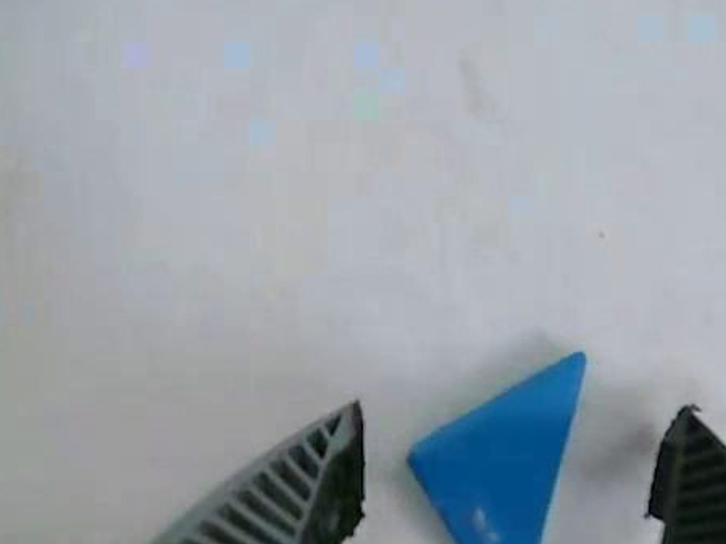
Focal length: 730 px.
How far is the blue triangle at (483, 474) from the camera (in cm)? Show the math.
Physical size ≈ 2.3 cm
Edges: (409, 455), (552, 493)
Size in the image = √((552 − 409)² + (493 − 455)²) = 148 px
Depth = focal length × physical size / size in the image = 730 × 2.3 / 148 = 11.3 cm
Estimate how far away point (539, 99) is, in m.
0.116
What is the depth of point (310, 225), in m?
0.118
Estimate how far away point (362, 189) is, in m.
0.118
